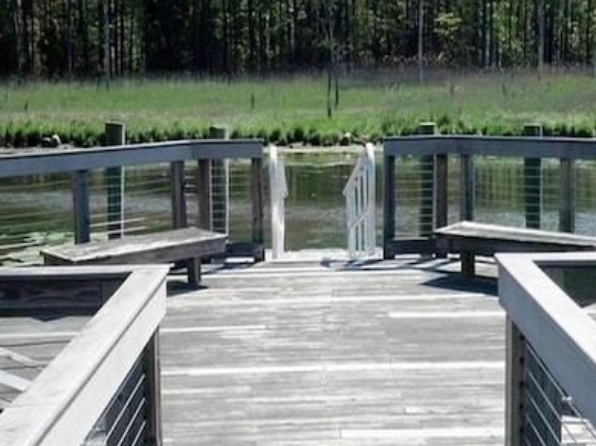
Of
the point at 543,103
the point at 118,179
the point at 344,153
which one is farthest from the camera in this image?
the point at 543,103

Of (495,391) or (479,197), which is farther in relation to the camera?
(479,197)

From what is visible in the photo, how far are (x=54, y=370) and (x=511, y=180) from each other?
16.8 metres

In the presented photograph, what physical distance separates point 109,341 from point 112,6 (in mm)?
49224

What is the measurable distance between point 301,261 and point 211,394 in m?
3.25

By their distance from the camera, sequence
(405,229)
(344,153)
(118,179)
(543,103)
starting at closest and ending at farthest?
1. (118,179)
2. (405,229)
3. (344,153)
4. (543,103)

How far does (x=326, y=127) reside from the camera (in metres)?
21.8

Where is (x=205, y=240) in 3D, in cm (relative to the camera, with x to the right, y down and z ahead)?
(-57, 11, 695)

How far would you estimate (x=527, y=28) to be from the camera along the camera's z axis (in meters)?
55.0

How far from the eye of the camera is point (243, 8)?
170ft

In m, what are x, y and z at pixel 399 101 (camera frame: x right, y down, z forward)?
(2.37, -2.84, 26.06)

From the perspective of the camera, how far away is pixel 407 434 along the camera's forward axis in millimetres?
4212

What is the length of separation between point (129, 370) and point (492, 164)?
62.8 feet

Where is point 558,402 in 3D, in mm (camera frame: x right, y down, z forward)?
(628, 432, 2689)

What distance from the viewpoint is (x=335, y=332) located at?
582 cm

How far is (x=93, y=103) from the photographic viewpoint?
27128mm

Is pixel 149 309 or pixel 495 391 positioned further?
pixel 495 391

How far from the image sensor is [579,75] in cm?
3599

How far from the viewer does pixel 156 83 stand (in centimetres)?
3279

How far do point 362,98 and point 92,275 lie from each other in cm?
2466

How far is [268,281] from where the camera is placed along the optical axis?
7.22m

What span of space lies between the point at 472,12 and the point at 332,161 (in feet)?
109

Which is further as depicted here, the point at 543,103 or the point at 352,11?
the point at 352,11
